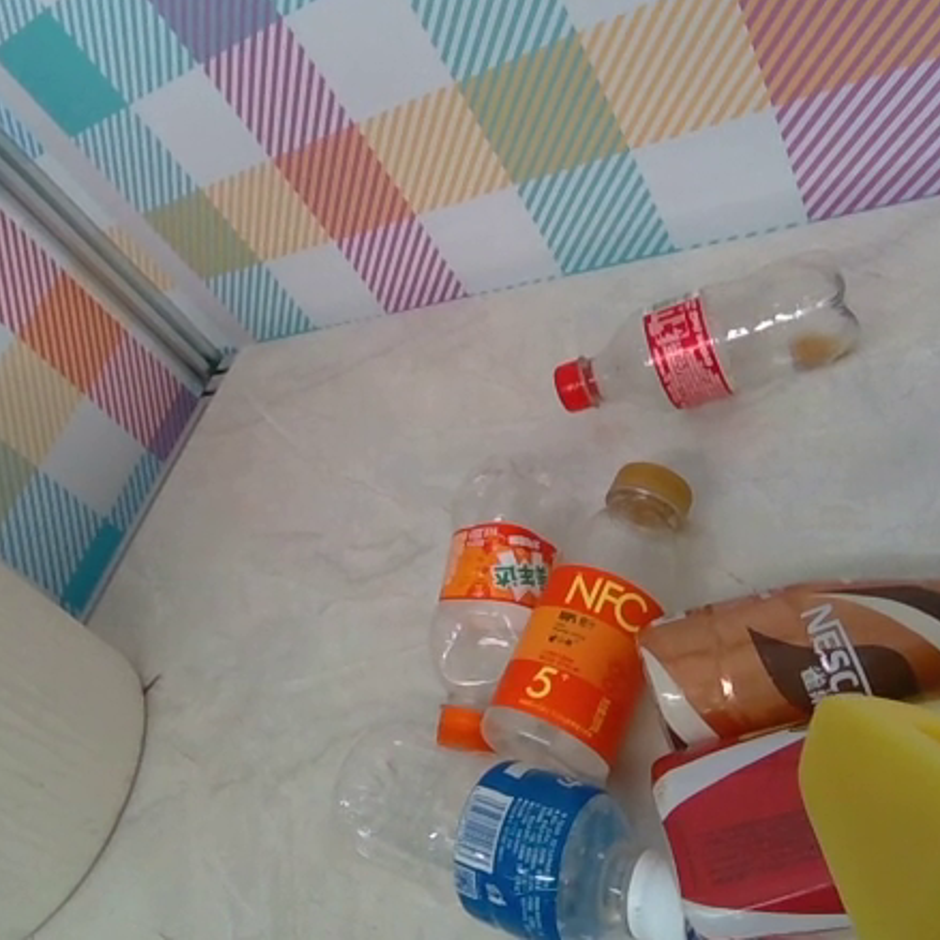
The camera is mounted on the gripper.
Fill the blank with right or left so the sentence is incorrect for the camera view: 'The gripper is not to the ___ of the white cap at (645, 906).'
left
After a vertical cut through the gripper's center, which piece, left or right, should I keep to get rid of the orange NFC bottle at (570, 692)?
left
